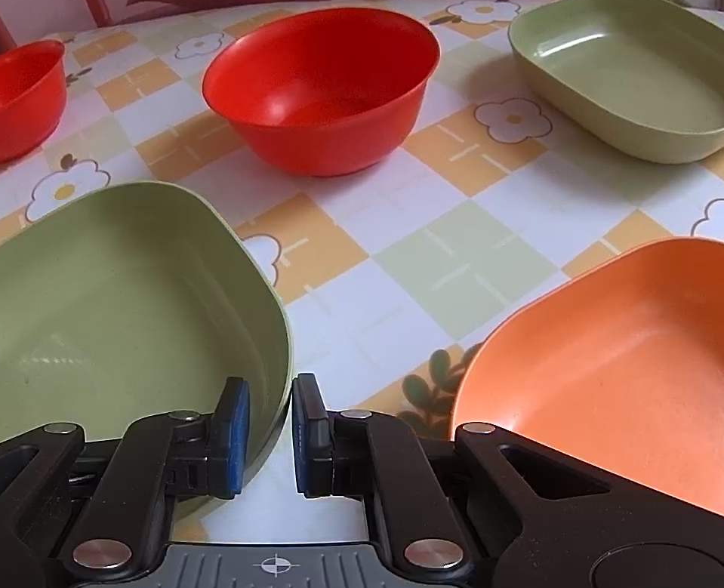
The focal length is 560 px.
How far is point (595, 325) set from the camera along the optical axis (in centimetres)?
18.9

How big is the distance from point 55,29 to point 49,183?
34.6 centimetres

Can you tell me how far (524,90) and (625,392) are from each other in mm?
194

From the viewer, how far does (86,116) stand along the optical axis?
0.357m

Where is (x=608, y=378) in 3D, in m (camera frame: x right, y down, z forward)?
(0.088, 0.030, 0.185)

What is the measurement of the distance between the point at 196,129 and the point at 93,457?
10.85 inches

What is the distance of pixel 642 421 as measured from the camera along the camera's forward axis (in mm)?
175

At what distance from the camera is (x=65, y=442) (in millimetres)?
81

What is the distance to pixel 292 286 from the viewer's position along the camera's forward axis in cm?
23.8

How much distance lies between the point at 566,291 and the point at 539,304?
12 mm

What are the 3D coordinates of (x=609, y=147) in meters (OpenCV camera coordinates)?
(0.131, -0.072, 0.266)

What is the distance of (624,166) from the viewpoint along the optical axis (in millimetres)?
256

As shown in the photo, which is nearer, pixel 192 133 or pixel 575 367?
pixel 575 367

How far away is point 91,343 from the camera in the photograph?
184 mm

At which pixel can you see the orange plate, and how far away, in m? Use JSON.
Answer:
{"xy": [688, 394], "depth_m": 0.177}

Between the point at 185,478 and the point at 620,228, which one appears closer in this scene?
the point at 185,478

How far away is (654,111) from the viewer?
0.911 feet
